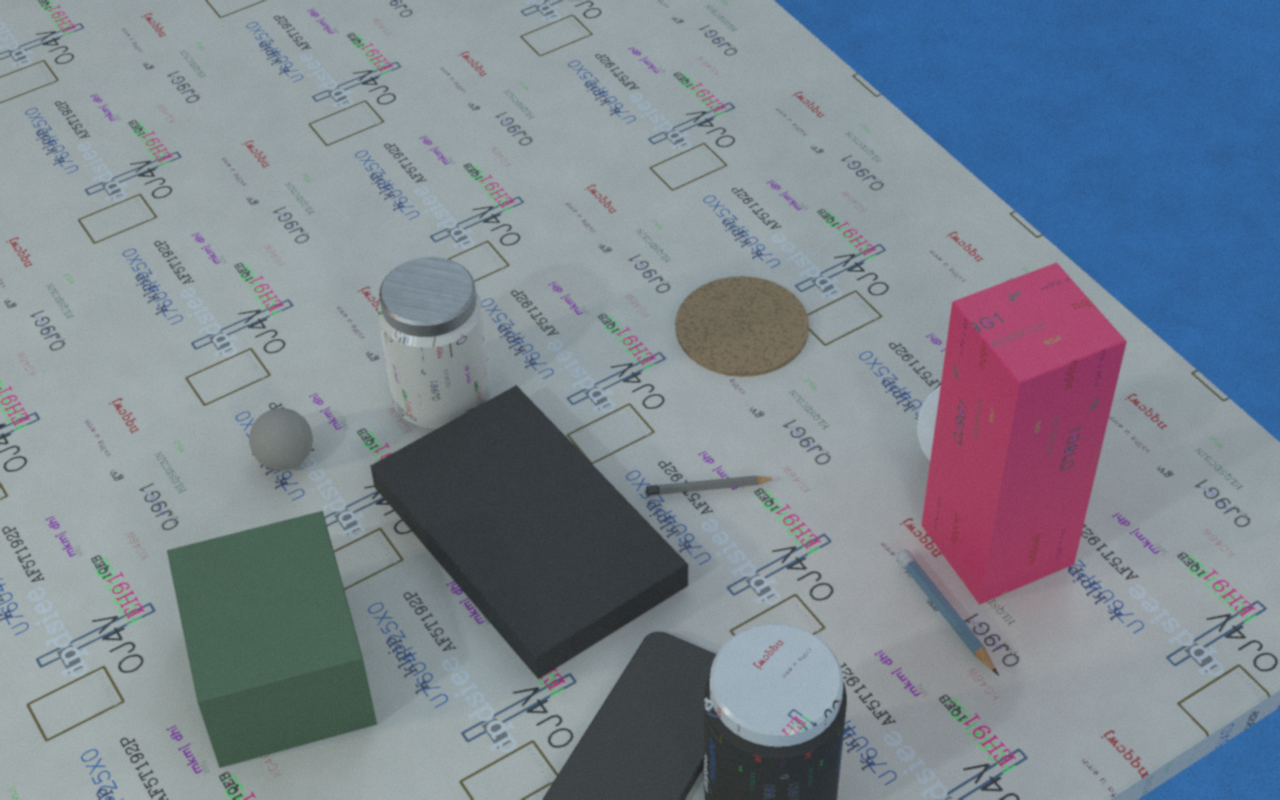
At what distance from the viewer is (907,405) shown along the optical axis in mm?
1409

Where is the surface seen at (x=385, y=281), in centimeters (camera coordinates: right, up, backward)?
(-17.0, 7.9, -134.7)

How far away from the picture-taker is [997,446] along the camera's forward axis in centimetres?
118.8

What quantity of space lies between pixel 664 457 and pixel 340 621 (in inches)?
11.02

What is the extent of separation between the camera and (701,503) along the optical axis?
135.4 centimetres

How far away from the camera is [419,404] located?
1379mm

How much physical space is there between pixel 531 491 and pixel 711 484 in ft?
0.403

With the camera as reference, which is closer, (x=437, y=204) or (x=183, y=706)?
(x=183, y=706)

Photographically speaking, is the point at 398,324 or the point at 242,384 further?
the point at 242,384

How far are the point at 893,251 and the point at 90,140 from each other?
64.6 centimetres

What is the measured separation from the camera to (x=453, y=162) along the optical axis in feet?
5.205

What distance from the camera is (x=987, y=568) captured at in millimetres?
1265

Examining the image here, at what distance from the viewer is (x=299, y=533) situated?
125.0 cm

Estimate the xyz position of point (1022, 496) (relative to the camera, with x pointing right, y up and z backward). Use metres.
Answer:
(0.232, -0.059, -1.223)

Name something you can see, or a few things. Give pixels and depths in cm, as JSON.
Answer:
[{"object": "ball", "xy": [280, 439], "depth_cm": 135.0}]

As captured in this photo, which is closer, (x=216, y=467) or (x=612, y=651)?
(x=612, y=651)

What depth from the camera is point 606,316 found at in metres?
1.472

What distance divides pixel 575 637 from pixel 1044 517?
30.2 cm
